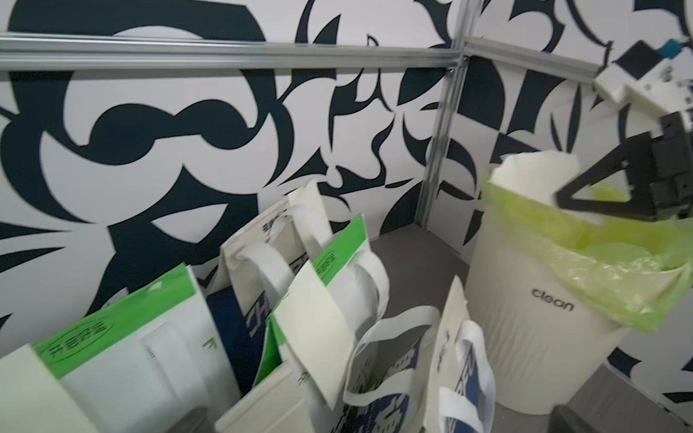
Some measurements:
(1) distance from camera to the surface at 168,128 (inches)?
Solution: 20.5 inches
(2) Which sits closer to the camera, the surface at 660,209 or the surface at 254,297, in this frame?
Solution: the surface at 660,209
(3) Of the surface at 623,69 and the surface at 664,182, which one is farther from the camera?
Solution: the surface at 623,69
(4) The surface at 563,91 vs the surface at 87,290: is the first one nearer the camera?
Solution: nope
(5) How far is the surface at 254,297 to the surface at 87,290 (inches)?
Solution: 12.4 inches
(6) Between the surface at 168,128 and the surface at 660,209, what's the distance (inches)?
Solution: 22.8 inches
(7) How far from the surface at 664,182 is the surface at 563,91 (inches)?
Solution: 18.7 inches
